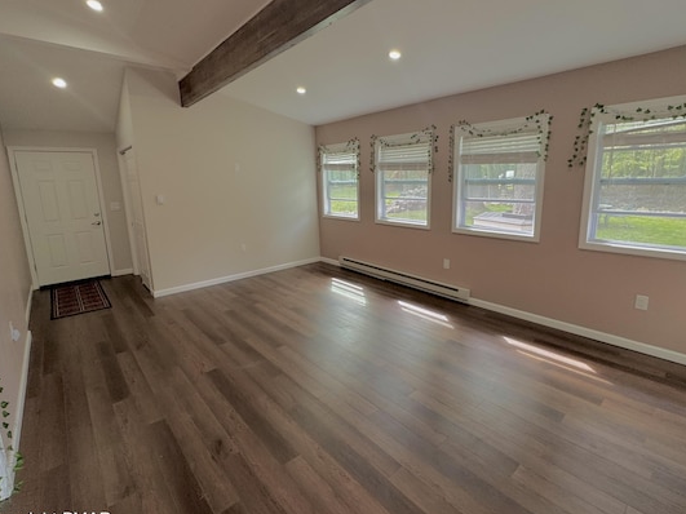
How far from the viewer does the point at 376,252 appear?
5.10 meters

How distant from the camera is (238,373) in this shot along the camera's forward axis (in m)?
2.69

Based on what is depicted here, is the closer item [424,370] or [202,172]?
[424,370]

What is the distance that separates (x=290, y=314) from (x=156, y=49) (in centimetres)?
316

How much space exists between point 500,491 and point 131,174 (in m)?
5.17

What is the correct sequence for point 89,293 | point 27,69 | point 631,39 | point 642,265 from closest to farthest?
point 631,39 → point 642,265 → point 27,69 → point 89,293

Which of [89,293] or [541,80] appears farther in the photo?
[89,293]

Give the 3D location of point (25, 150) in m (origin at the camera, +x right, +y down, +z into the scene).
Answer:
(-4.44, -1.50, 4.55)

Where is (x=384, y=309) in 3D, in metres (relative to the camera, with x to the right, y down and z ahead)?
(0.47, 0.58, 3.90)

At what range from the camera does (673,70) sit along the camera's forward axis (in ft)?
7.94

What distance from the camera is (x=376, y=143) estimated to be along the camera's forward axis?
4.75 m

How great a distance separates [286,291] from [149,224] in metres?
1.93

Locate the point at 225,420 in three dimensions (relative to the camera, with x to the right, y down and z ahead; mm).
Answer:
(-750, 1028, 2198)

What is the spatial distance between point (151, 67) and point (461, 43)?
3.54 m

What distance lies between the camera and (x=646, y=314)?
2.84 meters

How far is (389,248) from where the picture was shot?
193 inches

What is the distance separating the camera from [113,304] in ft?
13.9

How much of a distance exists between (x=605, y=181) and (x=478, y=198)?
1168 mm

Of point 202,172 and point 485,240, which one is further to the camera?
point 202,172

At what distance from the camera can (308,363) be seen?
2.81 metres

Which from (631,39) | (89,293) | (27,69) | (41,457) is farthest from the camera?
(89,293)

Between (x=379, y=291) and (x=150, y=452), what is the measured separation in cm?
307

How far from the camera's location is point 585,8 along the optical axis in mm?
2070
